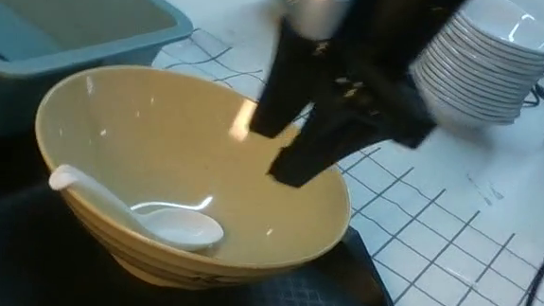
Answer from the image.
Looking at this photo, what's the depth of the spot at (182, 95), in mm? Tell me briefly.

In this image, the depth of the spot at (182, 95) is roughly 657 millimetres.

Looking at this photo, what's the depth of the spot at (27, 56), in mm? Tell me briefly.

In this image, the depth of the spot at (27, 56) is roughly 771 millimetres.

Looking at this photo, what's the depth of the spot at (346, 221), in mm? Tell me briefly.

In this image, the depth of the spot at (346, 221) is roughly 566 millimetres.

